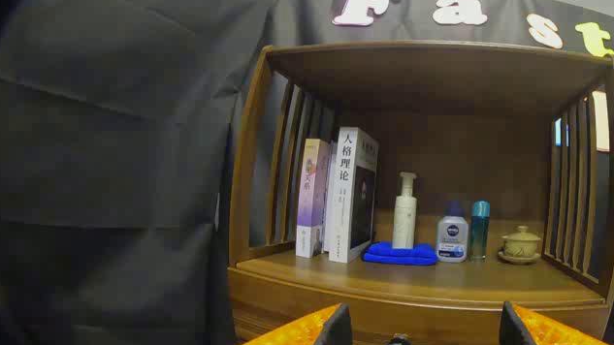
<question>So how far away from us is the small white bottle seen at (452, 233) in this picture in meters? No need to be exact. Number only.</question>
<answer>0.54</answer>
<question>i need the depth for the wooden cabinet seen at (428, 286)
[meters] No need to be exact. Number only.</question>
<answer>0.39</answer>
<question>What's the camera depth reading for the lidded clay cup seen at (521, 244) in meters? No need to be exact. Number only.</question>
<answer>0.49</answer>
